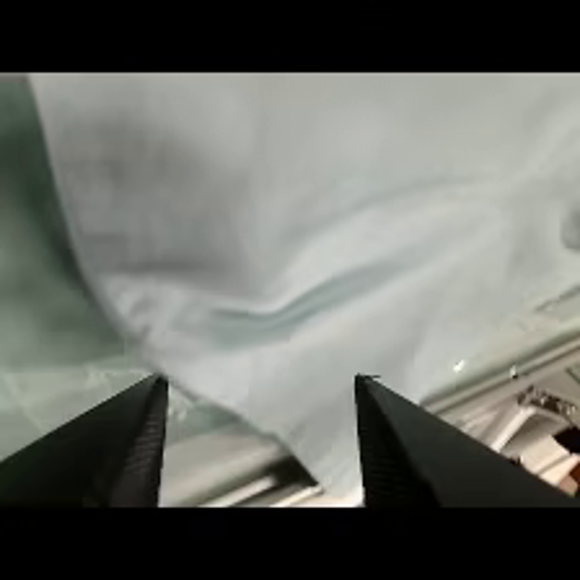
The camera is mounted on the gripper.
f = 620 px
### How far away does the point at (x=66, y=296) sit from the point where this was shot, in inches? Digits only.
5.9

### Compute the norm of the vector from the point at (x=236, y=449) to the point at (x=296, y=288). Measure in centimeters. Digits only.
9.3

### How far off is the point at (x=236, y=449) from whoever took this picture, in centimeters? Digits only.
26.2

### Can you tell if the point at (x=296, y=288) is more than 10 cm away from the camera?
yes

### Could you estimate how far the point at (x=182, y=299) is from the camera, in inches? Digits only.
6.9

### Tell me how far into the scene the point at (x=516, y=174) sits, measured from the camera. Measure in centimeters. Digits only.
23.0

